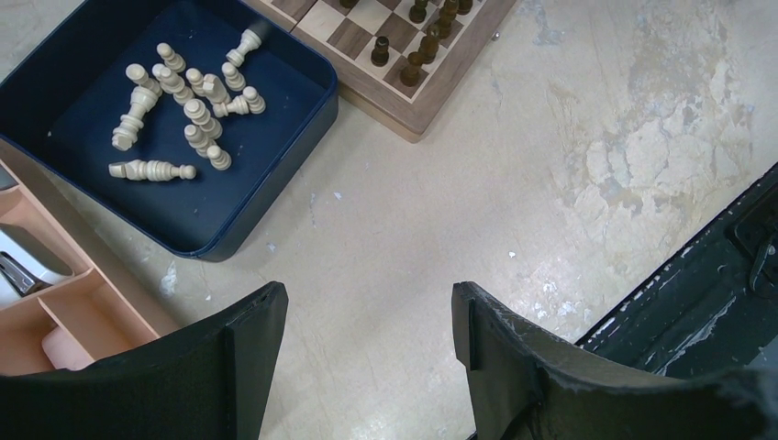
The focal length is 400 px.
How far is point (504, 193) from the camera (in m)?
0.367
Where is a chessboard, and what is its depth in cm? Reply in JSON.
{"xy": [336, 29], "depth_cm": 34.4}
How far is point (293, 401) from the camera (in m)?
0.316
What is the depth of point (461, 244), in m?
0.354
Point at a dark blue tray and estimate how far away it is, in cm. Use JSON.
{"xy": [66, 92], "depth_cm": 31.5}
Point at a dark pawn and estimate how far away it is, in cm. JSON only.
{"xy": [379, 55], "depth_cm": 33.8}
